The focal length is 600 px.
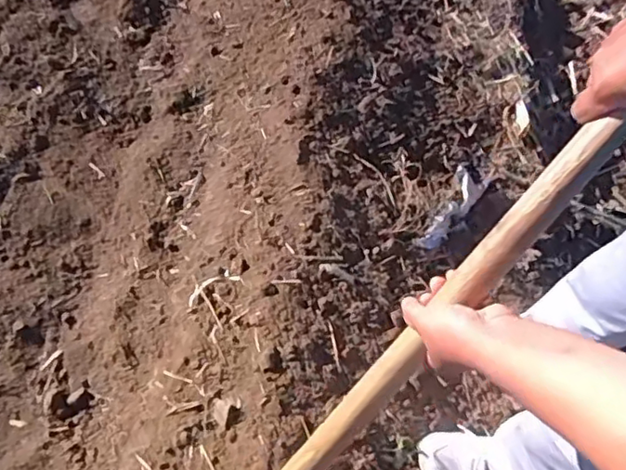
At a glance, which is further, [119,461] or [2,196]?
[2,196]

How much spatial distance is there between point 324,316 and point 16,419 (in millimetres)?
791

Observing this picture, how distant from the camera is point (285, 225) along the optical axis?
137.0 cm

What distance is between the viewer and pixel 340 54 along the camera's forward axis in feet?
5.461

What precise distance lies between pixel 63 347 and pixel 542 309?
1118mm

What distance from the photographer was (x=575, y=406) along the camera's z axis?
17.33 inches

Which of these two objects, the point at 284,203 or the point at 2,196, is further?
the point at 2,196

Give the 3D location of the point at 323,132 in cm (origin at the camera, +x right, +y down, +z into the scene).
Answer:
(2.7, -25.8, 151.3)

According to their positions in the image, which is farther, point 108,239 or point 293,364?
point 108,239

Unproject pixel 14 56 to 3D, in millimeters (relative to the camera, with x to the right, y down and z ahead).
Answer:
(-975, -584, 1963)

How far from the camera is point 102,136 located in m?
1.836

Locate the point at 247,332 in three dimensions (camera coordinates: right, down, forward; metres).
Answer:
(-0.136, 0.202, 1.251)

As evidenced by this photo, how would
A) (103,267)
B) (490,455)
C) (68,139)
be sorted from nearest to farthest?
(490,455)
(103,267)
(68,139)

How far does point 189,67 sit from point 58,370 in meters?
0.979

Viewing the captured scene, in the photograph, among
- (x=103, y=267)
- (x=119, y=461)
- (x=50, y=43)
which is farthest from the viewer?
(x=50, y=43)

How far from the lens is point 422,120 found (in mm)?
1674

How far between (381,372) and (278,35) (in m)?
1.368

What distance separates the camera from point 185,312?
1.362 metres

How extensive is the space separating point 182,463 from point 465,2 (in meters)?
1.704

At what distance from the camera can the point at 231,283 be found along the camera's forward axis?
52.96 inches

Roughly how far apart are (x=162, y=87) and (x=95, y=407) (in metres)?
0.983

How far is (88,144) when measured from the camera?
5.952 ft

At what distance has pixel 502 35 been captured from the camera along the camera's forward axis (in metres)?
1.968
